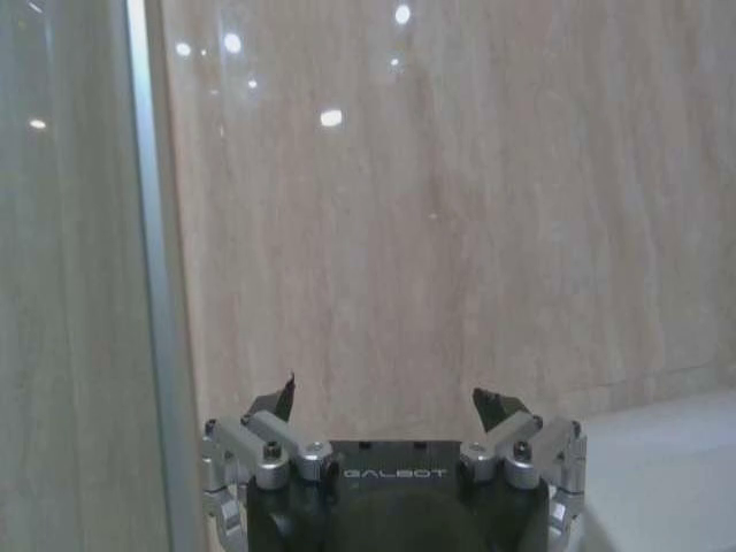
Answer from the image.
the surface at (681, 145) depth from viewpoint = 543 mm
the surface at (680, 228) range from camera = 535 mm
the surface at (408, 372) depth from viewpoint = 510 mm
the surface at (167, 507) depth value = 437 mm
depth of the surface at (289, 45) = 543 mm
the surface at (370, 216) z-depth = 529 mm
